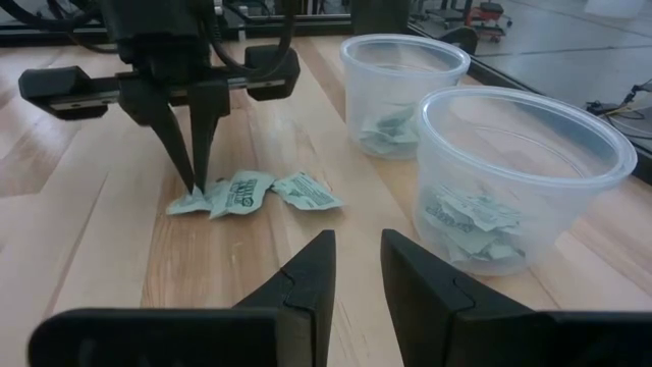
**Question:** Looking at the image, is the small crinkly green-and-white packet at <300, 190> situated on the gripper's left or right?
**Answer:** left

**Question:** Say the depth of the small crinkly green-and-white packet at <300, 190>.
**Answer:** about 0.266 m

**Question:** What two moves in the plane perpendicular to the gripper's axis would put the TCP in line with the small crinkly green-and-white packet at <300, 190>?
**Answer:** left 0.032 m, down 0.041 m

